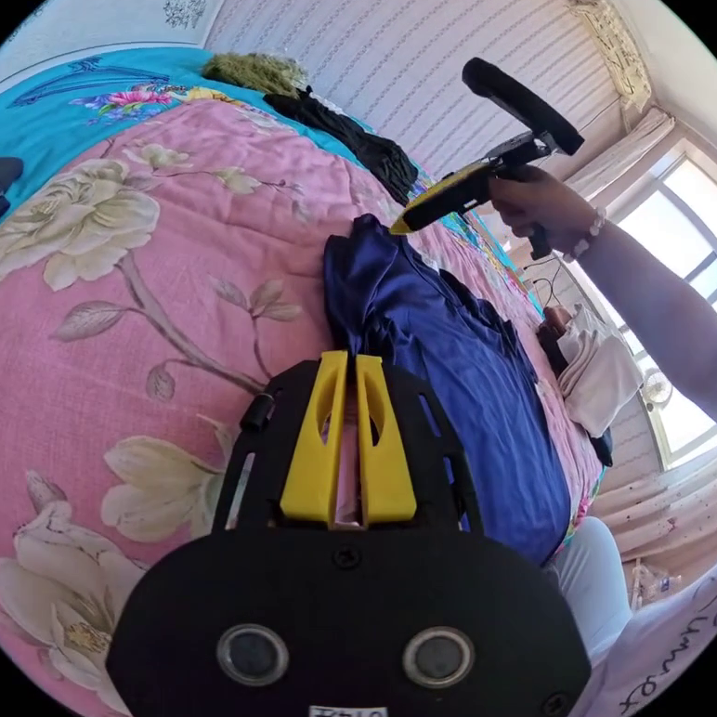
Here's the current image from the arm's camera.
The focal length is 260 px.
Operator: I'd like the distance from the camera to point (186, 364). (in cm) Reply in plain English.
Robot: From where the picture was taken, point (186, 364) is about 13.1 cm away.
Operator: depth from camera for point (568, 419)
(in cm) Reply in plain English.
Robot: From the viewpoint of this photo, point (568, 419) is 67.8 cm away.
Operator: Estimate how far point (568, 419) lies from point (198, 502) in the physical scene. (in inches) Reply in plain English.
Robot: Point (198, 502) and point (568, 419) are 38.0 in apart.
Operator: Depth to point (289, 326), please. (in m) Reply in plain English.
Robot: The depth of point (289, 326) is 0.198 m.
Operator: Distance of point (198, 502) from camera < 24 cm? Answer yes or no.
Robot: Yes
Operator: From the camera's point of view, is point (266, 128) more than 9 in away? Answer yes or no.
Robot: Yes
